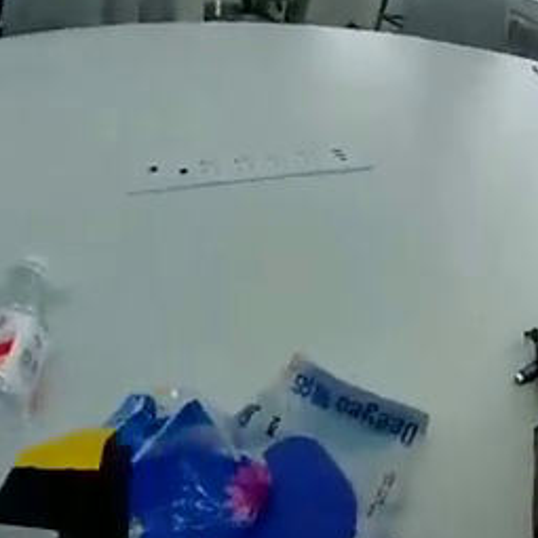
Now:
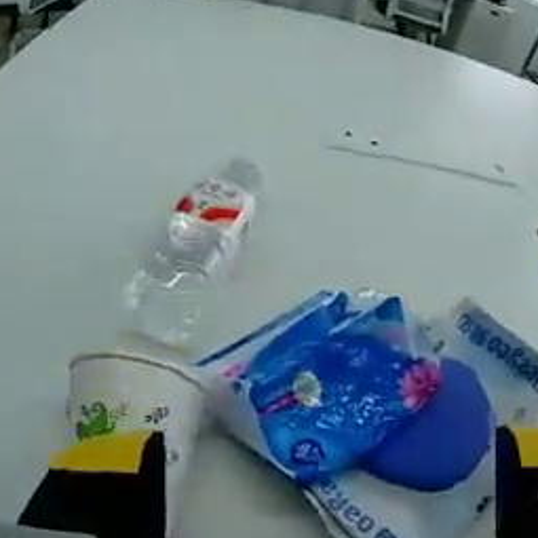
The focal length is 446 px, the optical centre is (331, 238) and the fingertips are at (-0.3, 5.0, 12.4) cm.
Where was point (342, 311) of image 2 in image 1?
[153, 418]
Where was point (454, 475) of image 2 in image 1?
out of view
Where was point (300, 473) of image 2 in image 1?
out of view
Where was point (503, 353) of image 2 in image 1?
[355, 411]
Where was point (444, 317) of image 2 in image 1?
[275, 386]
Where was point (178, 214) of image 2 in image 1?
out of view
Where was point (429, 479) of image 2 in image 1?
out of view
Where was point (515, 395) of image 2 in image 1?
[379, 460]
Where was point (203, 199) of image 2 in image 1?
out of view
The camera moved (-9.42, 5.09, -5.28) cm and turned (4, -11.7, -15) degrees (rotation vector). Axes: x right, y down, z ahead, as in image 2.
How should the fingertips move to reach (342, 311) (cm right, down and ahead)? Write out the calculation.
Match in image 1: (153, 418)
Lens distortion: too large to triangulate
Depth by eye ≈ 30.3 cm
Right of the camera = (x - centre x) × depth / focal length = (342 - 331) × 30.3 / 446 = 0.7 cm
Down from the camera = (y - centre y) × depth / focal length = (311 - 238) × 30.3 / 446 = 5.0 cm
Offset = (right, down, depth) - fingertips = (0.7, 5.0, 30.3) - (-0.3, 5.0, 12.4) = (1.0, 0.0, 17.9) cm
Between the fingers? no
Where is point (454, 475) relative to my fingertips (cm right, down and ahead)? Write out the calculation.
Match in image 1: out of view, so can't triangulate
Depth by eye ≈ 23.9 cm
Right of the camera ≈ 7.6 cm
Down from the camera ≈ 14.6 cm
Offset = (right, down, depth) - fingertips = (7.6, 14.6, 23.9) - (-0.3, 5.0, 12.4) = (7.9, 9.6, 11.5) cm
Between the fingers? no
